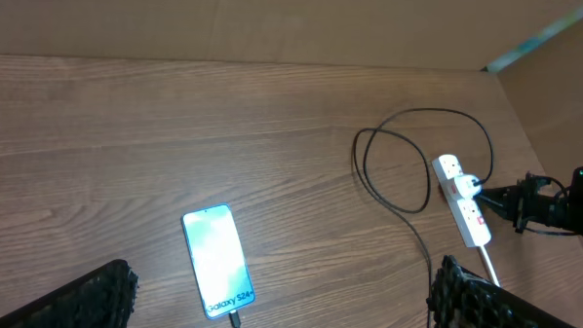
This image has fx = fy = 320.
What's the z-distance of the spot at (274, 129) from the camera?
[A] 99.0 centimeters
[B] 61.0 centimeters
B
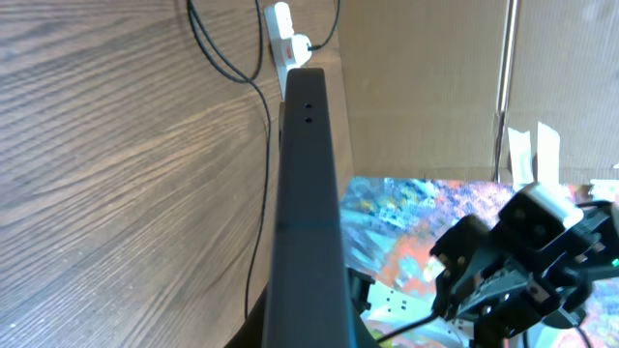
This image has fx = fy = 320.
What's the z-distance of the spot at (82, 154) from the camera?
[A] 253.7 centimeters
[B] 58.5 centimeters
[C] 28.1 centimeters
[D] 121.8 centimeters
C
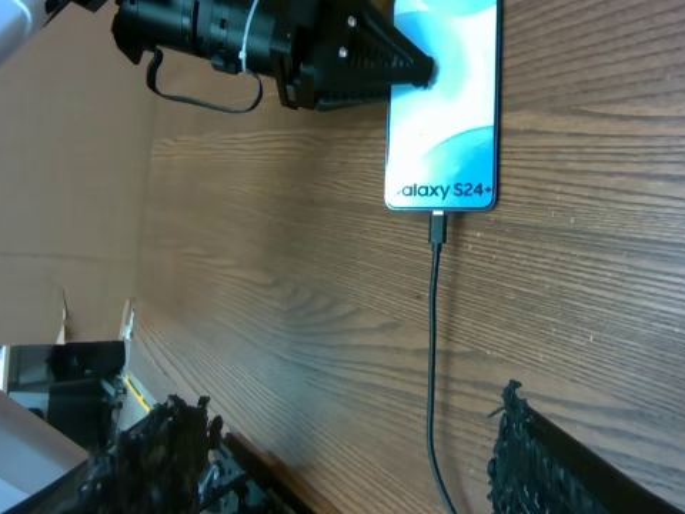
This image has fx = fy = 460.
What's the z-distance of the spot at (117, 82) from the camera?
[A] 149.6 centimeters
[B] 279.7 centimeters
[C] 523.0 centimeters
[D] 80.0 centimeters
D
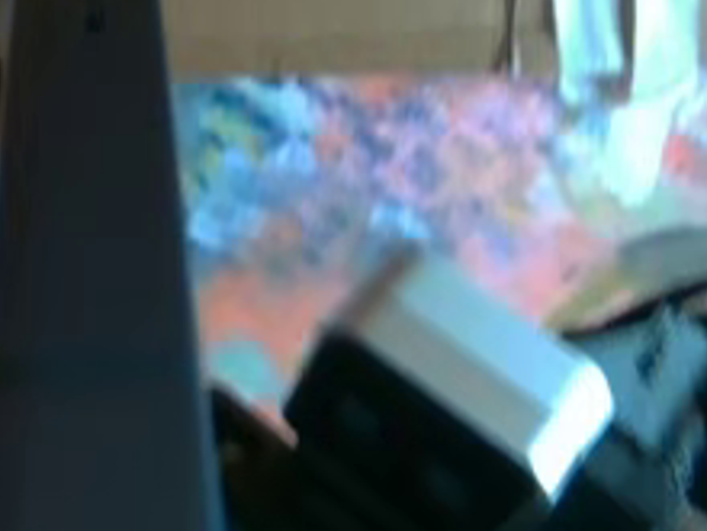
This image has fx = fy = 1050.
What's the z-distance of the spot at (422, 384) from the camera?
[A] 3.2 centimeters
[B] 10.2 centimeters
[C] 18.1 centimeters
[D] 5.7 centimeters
C
